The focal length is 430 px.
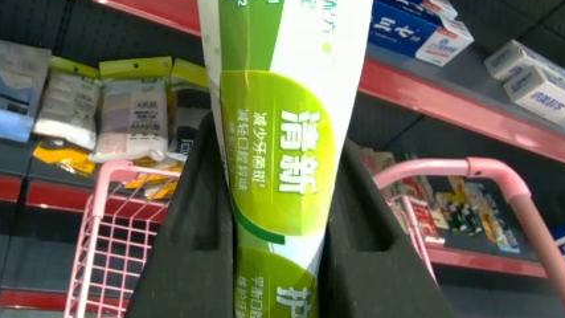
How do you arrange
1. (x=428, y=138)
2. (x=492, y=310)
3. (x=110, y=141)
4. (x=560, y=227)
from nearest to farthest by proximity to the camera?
(x=110, y=141) < (x=428, y=138) < (x=560, y=227) < (x=492, y=310)

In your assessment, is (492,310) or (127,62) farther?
(492,310)

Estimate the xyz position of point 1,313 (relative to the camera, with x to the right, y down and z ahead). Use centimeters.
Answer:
(-63.9, 35.2, 93.9)

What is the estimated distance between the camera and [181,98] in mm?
782

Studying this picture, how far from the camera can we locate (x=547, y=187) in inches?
59.80

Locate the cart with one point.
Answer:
(118, 255)

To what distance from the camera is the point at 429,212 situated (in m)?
1.180

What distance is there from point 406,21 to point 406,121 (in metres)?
0.554

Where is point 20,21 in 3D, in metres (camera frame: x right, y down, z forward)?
(-0.477, -0.248, 0.729)

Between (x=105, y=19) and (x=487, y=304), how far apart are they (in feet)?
5.475

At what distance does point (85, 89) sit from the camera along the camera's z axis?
74.5 centimetres

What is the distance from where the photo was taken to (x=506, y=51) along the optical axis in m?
0.753

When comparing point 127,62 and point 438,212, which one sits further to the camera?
point 438,212

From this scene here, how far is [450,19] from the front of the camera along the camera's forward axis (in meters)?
0.631

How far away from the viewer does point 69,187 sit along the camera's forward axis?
670 millimetres

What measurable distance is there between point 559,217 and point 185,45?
133.5cm

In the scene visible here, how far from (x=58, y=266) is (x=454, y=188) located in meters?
1.051

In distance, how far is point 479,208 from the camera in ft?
4.325
